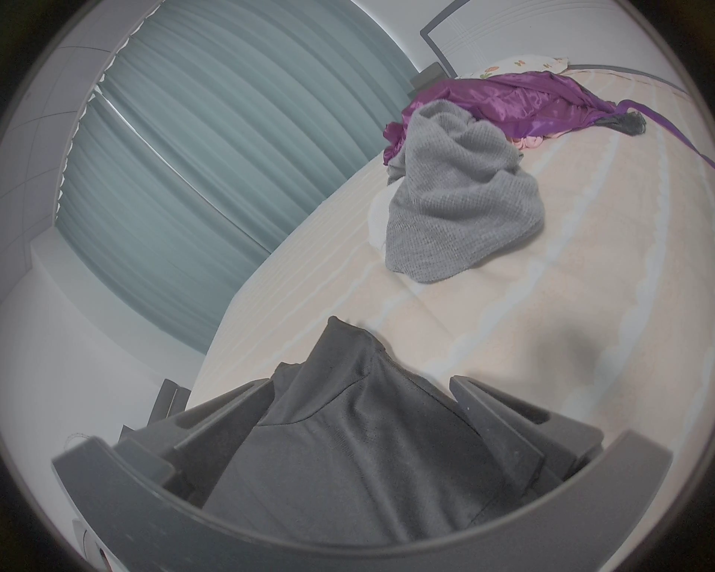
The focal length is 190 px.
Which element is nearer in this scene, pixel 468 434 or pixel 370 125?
pixel 468 434

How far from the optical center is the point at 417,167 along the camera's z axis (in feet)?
0.49

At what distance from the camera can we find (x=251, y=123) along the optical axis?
2.972ft

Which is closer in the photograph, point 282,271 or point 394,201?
point 394,201

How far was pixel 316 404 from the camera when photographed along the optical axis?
0.16 meters

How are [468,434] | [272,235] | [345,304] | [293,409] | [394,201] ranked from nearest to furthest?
1. [468,434]
2. [293,409]
3. [394,201]
4. [345,304]
5. [272,235]

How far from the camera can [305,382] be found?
18.1cm

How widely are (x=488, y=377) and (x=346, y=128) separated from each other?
1.46m

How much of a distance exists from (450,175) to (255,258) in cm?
153.3

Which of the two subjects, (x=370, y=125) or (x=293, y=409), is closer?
(x=293, y=409)

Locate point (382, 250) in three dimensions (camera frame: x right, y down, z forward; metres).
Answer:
(0.034, -0.047, 0.250)

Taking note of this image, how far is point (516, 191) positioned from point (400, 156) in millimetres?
159

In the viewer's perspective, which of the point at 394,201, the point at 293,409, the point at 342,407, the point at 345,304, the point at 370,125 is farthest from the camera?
the point at 370,125

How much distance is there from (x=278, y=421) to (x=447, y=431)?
0.17 metres

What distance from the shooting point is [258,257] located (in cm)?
139.7

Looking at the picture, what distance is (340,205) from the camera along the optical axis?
65.6 cm

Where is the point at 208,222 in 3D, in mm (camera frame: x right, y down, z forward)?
(-1106, -469, 1178)

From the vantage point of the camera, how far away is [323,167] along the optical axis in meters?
1.16

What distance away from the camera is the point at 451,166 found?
5.58 inches

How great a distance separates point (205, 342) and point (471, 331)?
252.8cm

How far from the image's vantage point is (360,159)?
1.18 metres

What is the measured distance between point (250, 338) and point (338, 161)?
1.22 meters

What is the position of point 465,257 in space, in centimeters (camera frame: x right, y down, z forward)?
(8.7, -2.3, 14.1)
